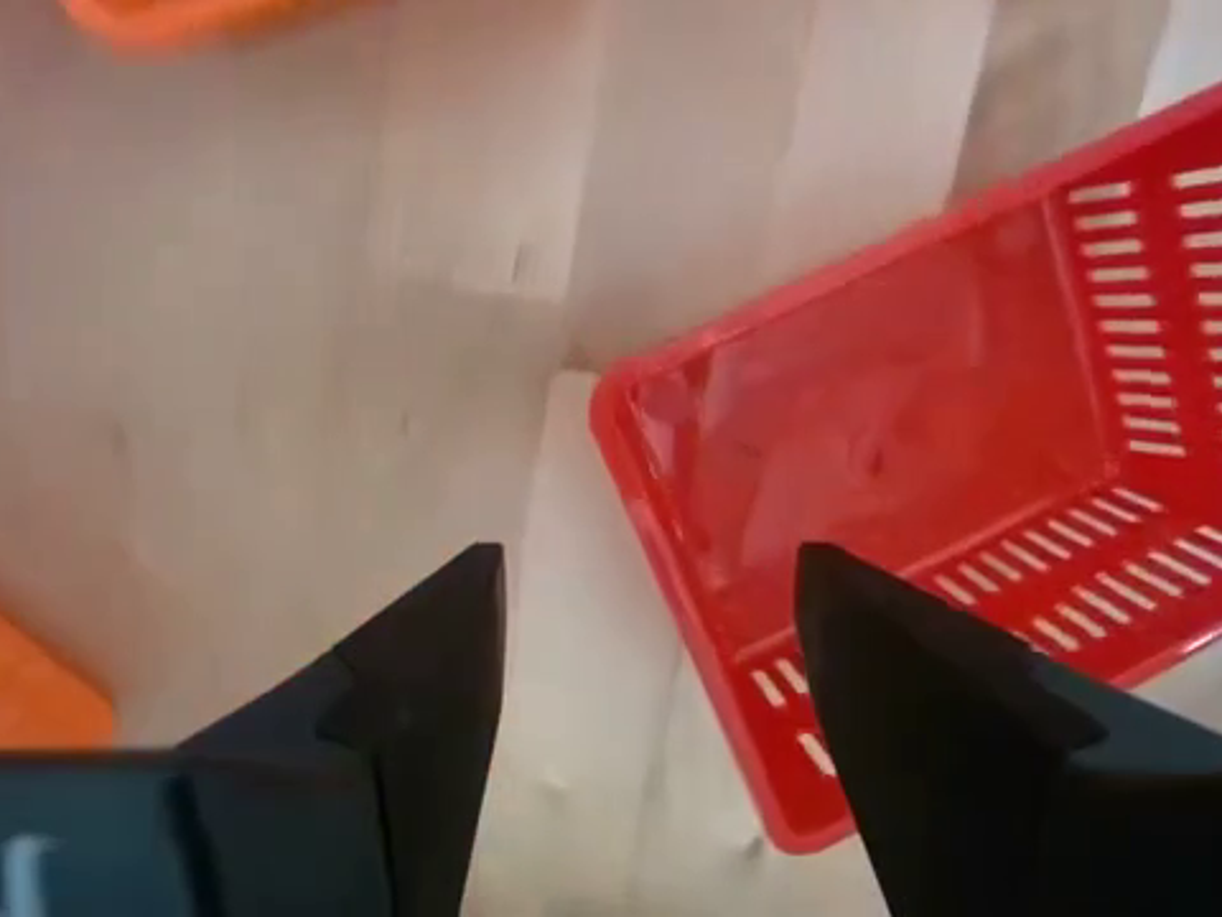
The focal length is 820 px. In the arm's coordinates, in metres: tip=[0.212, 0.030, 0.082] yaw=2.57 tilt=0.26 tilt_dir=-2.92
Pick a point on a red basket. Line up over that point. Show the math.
Red basket: pixel (1006, 411)
Where the gripper would land: (533, 466)
Gap right in the picture ≈ 0.127 m
Gap up in the picture ≈ 0.012 m
Picture right, in the arm's axes = (cos(yaw), sin(yaw)) = (cos(2.57), sin(2.57)) = (-0.841, 0.541)
Picture up, in the arm's axes = (-sin(yaw), cos(yaw)) = (-0.541, -0.841)
Move = gap right × picture right + gap up × picture up = 0.127 × (-0.841, 0.541) + 0.012 × (-0.541, -0.841) = (-0.113, 0.059) m
New position = tip + move = (0.212, 0.030) + (-0.113, 0.059) = (0.099, 0.089) m
Distance to move = √((-0.113)² + 0.059²) = 0.127 m
Lined up before the move (within 0.02 m)? 0.127 ≥ 0.02, so no
